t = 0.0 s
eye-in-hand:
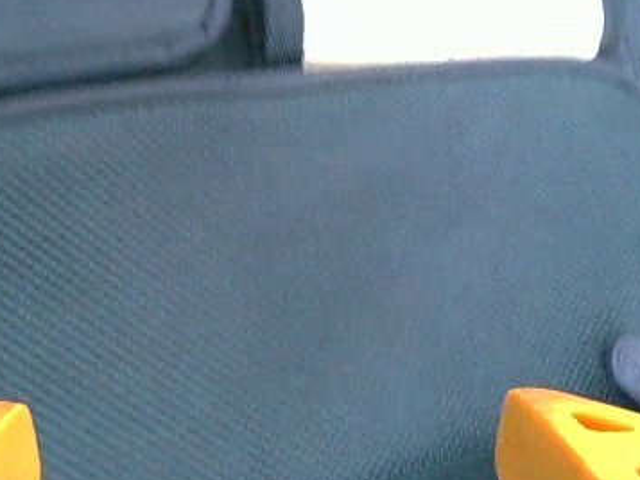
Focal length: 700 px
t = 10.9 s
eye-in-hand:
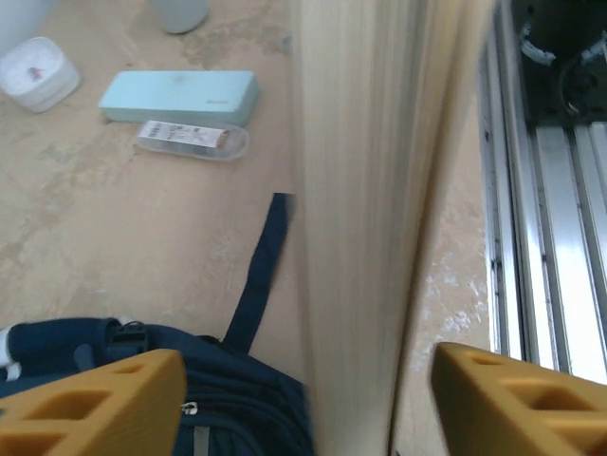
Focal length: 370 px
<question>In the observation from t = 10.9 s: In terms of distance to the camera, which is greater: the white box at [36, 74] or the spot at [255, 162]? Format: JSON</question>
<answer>{"result": "white box at [36, 74]"}</answer>
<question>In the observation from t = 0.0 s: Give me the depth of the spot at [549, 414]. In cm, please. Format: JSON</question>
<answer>{"result_cm": 8.6}</answer>
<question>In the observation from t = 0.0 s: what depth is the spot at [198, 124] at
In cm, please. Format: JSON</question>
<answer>{"result_cm": 16.7}</answer>
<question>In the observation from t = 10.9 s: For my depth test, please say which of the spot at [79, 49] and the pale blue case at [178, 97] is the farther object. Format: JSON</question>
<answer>{"result": "spot at [79, 49]"}</answer>
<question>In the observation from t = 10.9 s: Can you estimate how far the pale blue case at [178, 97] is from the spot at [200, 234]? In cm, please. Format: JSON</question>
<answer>{"result_cm": 17.6}</answer>
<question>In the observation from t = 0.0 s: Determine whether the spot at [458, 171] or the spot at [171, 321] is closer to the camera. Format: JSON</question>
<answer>{"result": "spot at [171, 321]"}</answer>
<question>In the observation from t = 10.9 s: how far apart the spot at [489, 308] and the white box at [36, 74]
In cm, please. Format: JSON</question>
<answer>{"result_cm": 61.2}</answer>
